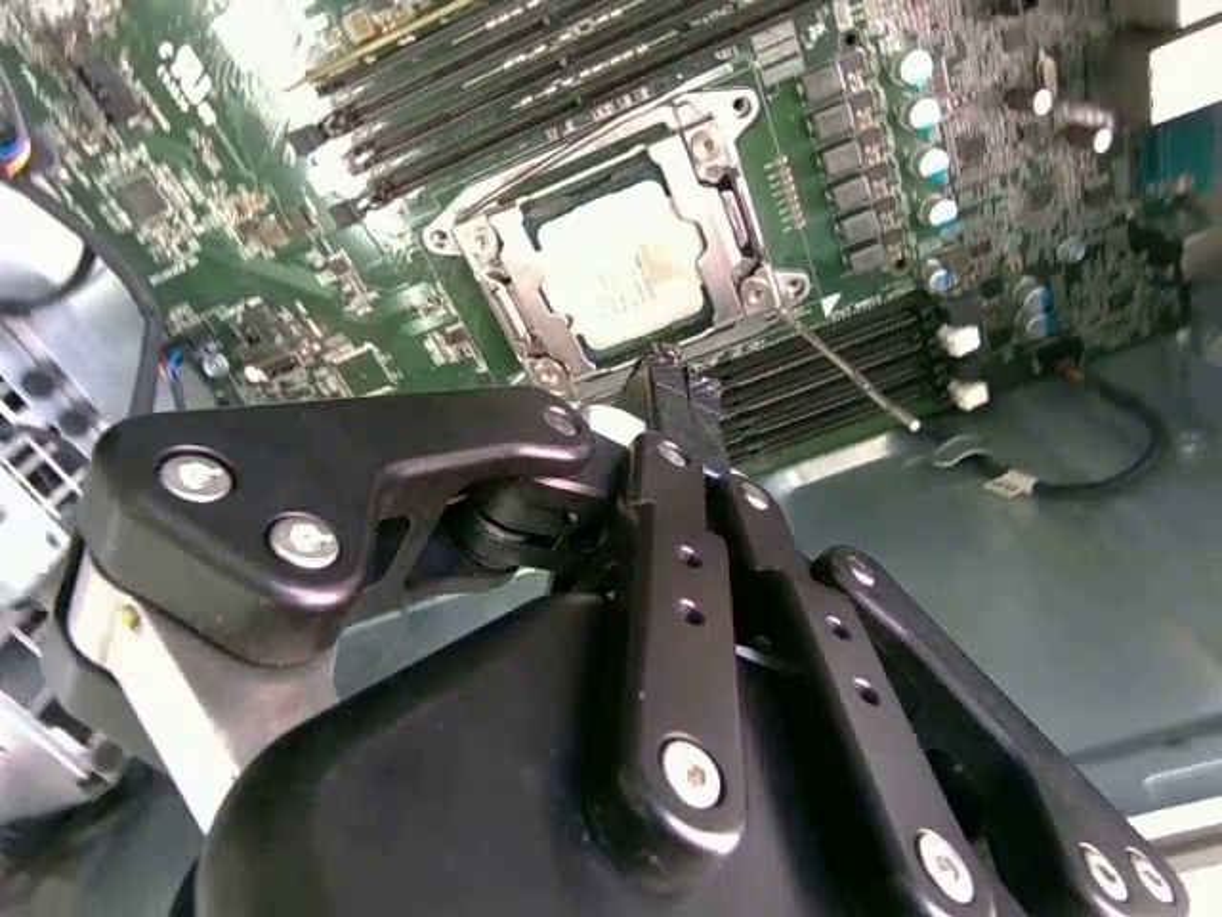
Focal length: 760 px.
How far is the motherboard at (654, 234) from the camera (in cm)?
22.3
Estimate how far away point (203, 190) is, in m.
0.22
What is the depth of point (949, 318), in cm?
22.2
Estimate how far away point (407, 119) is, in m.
0.20
